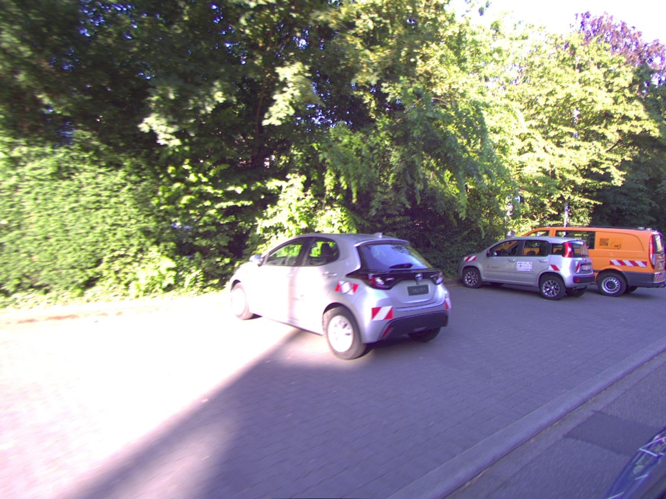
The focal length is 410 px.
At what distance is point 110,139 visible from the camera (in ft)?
23.8

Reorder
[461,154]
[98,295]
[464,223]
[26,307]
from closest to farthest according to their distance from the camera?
1. [26,307]
2. [98,295]
3. [461,154]
4. [464,223]

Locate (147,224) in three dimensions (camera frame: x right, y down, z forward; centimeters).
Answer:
(-355, -45, 777)

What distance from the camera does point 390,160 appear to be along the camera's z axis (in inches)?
371

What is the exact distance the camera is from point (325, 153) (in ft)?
23.2

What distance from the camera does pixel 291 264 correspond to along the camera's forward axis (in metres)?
6.00

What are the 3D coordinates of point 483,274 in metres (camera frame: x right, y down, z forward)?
(4.40, 0.70, 12.26)

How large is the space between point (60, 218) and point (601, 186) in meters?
23.9

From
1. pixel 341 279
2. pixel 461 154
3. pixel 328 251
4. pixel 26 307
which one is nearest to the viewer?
pixel 341 279

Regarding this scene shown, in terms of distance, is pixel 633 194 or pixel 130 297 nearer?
pixel 130 297

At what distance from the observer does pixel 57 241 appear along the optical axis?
6702 mm

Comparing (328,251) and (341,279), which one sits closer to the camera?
(341,279)

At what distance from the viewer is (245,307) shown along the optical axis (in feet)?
22.3

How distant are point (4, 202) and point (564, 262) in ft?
38.9

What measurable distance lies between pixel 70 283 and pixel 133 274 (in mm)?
1013

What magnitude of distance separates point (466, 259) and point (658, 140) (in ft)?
40.1

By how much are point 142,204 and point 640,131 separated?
20.8 m

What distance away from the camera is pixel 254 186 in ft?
29.5

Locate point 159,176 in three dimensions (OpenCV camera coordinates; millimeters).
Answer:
(-3362, -1359, 7876)

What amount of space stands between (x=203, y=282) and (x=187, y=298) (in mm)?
1044

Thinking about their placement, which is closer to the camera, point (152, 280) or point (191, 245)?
point (152, 280)

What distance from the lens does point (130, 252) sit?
7531 mm

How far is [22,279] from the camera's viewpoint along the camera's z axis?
648 cm
